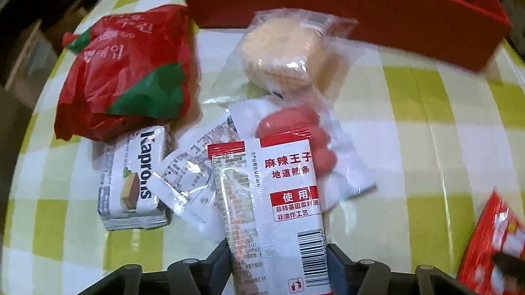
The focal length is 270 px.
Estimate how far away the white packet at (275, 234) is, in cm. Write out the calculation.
Real size: about 5.0 cm
Opposite edges: (228, 243), (322, 226)
Apparent size = sqrt((322 - 228)^2 + (243 - 226)^2) = 96 px
Depth = focal length * real size / apparent size = 270 * 5.0 / 96 = 14.1 cm
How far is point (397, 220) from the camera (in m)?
0.164
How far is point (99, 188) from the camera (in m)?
0.170
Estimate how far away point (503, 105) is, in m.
0.179
